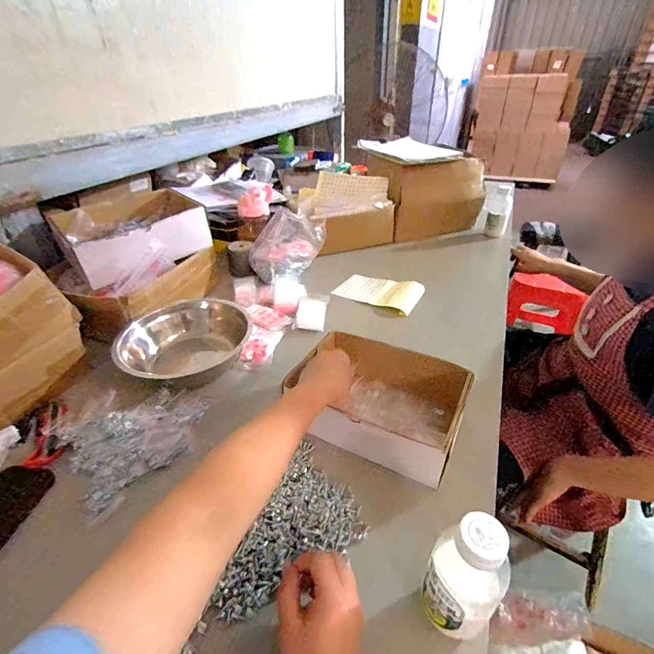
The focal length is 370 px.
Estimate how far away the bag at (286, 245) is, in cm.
98.6
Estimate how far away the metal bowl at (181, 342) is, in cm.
73.0
